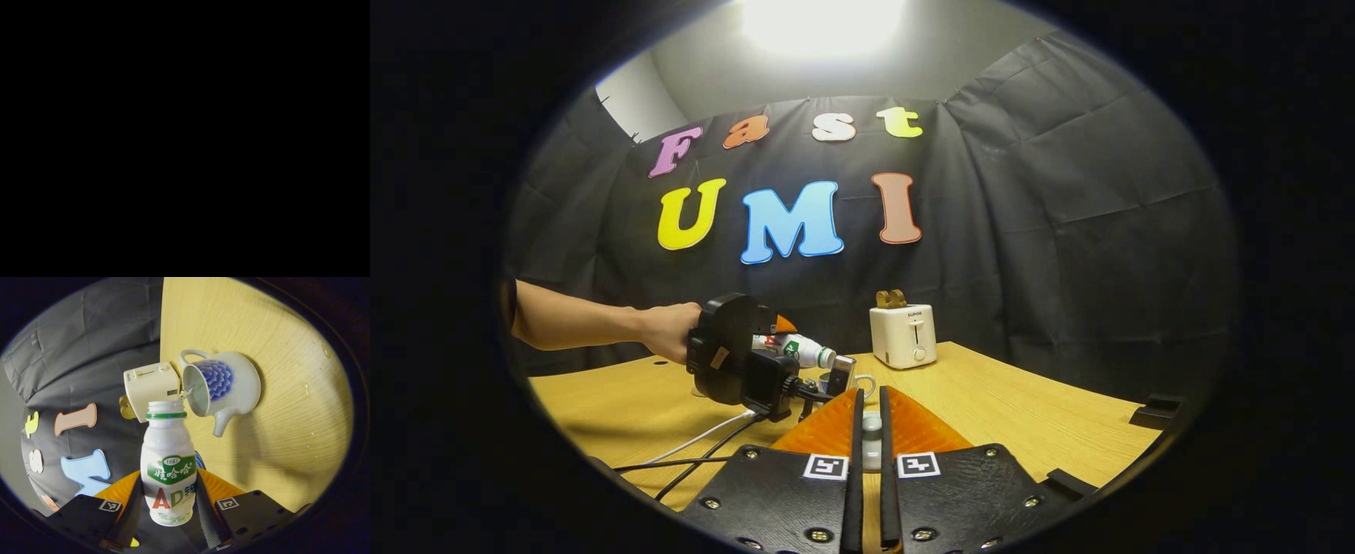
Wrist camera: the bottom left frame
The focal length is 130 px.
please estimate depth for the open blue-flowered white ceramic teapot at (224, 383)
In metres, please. Roughly 0.119 m from the viewpoint.
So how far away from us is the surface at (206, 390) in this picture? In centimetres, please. The surface at (206, 390) sits about 12.7 cm away.
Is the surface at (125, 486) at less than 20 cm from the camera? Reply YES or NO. YES
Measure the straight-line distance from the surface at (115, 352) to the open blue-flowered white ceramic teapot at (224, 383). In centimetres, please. Roughly 56.6 cm.
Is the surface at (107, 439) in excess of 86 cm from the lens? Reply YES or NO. NO
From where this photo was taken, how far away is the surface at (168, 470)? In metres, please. 0.097 m.
